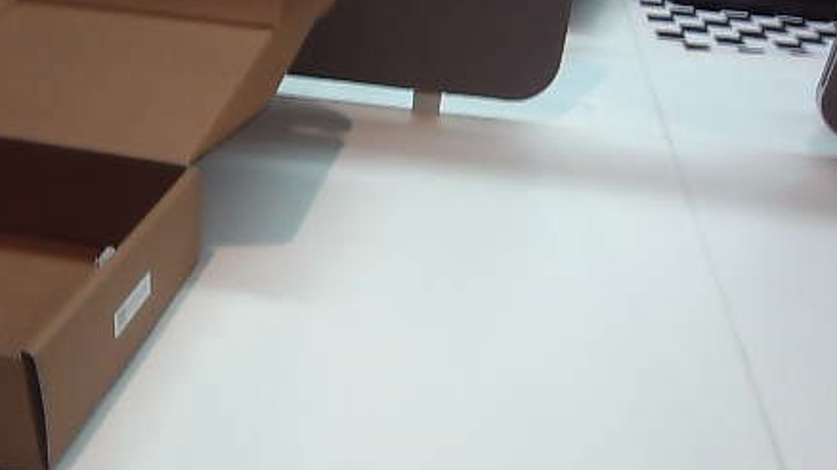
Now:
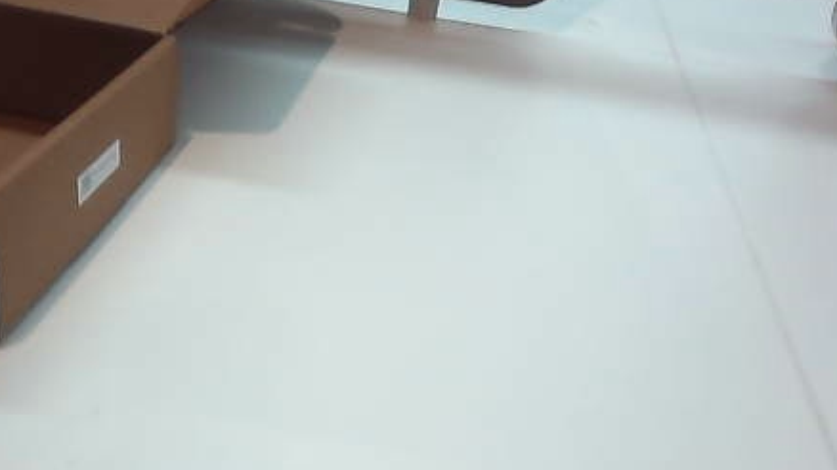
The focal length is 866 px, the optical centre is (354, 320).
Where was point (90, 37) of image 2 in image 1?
[121, 171]
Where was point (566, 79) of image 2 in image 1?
[563, 169]
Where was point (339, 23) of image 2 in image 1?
[348, 124]
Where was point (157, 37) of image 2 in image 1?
[182, 168]
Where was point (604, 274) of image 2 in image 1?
[600, 372]
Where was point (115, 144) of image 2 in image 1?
[147, 275]
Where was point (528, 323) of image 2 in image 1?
[529, 427]
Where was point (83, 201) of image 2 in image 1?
[119, 333]
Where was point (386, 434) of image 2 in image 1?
out of view
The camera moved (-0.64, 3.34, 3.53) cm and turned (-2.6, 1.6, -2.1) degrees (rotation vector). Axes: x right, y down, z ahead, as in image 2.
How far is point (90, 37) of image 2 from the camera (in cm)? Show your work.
Match in image 1: (121, 171)
Lens distortion: small
Corrected for the turn = (121, 171) rotated by (2.6, -1.6, 2.1) degrees = (99, 120)
Shift in y = 120 - 37 = 83 px
Pixels from centre = 120 - 320 = -200 px
Depth = (focal length * move down - pixels from centre * move ahead) / shift = (866 * 3.34 - (-200) * 3.53) / 83 = (2892.44 - (-706)) / 83 = 3598.44 / 83 = 43.4 cm
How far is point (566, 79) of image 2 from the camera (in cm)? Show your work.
Match in image 1: (563, 169)
Lens distortion: small
Corrected for the turn = (563, 169) rotated by (2.6, -1.6, 2.1) degrees = (545, 137)
Shift in y = 137 - 79 = 58 px
Pixels from centre = 137 - 320 = -183 px
Depth = (focal length * move down - pixels from centre * move ahead) / shift = (866 * 3.34 - (-183) * 3.53) / 58 = (2892.44 - (-645.99)) / 58 = 3538.43 / 58 = 61.0 cm
